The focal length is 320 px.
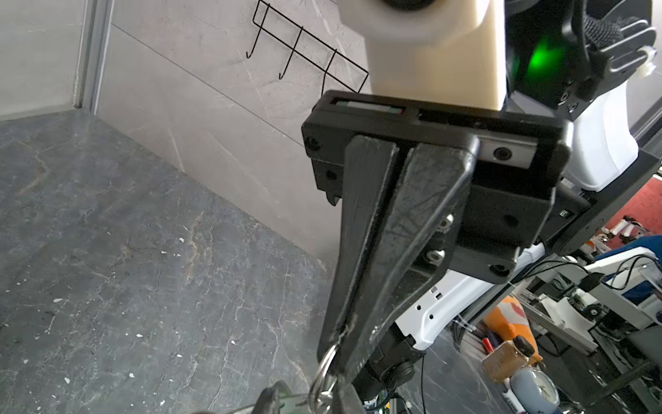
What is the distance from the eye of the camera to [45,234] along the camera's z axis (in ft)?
1.40

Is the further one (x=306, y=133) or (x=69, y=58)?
(x=69, y=58)

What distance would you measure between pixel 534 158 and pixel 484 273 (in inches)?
2.05

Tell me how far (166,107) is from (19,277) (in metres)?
0.47

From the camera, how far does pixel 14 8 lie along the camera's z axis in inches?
20.45

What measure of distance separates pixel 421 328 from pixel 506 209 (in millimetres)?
329

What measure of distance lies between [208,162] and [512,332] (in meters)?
0.83

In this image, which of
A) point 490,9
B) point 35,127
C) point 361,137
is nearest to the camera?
point 490,9

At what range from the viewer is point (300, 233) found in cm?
79.9

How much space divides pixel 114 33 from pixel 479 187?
850mm

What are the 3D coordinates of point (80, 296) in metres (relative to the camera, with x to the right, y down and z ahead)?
(-0.325, 0.108, 0.390)

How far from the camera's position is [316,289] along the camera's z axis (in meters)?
0.66

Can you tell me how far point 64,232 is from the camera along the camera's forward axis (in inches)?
17.56

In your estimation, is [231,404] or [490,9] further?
[231,404]

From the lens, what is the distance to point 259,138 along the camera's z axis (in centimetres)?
73.0

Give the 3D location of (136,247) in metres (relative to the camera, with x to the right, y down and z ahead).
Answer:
(-0.315, 0.061, 0.495)

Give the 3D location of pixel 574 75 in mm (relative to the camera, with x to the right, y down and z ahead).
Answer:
(137, -69, 198)

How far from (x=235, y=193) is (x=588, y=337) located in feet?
4.08

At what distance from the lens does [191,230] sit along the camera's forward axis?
0.59 m

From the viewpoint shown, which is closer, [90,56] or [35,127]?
[35,127]

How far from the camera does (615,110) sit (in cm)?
26.5

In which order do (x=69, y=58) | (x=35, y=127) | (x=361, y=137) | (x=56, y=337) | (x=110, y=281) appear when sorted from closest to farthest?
(x=361, y=137) → (x=56, y=337) → (x=110, y=281) → (x=35, y=127) → (x=69, y=58)

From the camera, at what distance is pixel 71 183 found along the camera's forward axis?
1.711 feet
